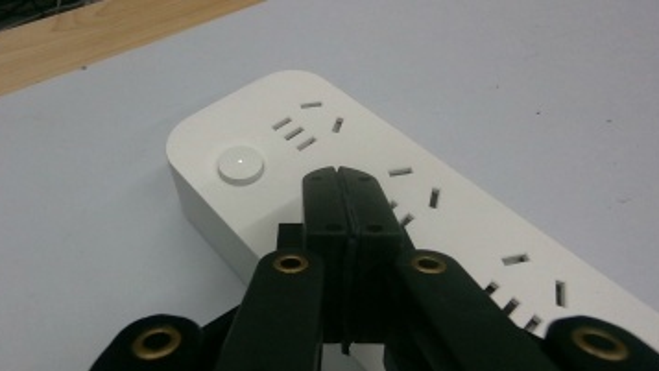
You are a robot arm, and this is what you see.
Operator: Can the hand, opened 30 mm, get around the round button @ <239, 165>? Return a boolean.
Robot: true
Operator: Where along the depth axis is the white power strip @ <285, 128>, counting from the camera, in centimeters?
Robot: 13.8 cm
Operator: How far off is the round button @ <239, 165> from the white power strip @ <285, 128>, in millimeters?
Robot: 23 mm
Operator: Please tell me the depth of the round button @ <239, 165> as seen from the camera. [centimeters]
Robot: 12.6 cm
